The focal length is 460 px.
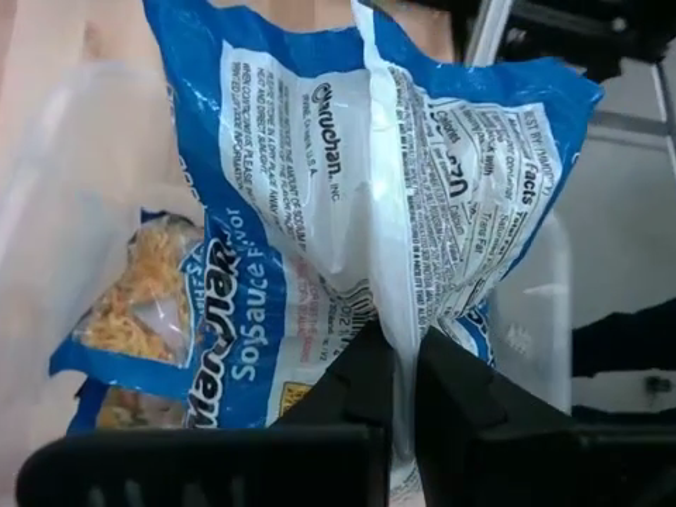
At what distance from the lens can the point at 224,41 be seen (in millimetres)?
98

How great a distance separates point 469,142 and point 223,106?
5.5cm

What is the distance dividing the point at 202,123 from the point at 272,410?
72 millimetres

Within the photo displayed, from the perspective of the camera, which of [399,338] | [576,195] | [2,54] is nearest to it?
[399,338]

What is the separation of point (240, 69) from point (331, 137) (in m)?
0.024

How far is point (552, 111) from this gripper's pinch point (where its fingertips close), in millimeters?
67

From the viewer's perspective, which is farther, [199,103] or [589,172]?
[589,172]

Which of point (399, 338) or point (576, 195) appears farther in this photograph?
point (576, 195)

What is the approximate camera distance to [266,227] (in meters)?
0.105

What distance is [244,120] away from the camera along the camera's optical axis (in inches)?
3.76

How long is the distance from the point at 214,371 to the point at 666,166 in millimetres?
2062

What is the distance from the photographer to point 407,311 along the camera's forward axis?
0.281 ft

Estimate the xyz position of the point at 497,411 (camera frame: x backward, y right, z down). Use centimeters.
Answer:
(-6.1, 2.2, 2.2)

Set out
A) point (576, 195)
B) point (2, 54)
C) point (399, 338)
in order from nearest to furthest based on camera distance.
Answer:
point (399, 338)
point (2, 54)
point (576, 195)

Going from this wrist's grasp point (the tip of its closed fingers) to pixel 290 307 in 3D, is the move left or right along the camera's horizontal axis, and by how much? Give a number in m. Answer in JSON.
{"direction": "left", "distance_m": 0.026}

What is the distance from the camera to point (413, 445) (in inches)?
3.52

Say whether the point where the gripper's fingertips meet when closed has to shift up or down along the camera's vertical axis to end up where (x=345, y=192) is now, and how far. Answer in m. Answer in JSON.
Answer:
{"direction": "up", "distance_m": 0.033}

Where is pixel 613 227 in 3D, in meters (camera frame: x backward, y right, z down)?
(-1.510, 0.938, -0.089)

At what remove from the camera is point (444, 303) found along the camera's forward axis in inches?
3.83

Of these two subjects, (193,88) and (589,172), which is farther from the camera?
(589,172)

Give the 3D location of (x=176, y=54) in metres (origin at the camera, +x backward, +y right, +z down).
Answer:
(-0.094, -0.033, -0.041)

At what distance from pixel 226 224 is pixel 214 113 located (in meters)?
0.026

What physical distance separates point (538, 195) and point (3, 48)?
409 millimetres

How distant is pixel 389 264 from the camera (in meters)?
0.085

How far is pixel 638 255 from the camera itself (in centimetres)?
150.0

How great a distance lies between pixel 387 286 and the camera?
0.085m

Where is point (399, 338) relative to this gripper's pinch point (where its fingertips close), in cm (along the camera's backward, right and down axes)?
(2.2, -0.3, -0.4)
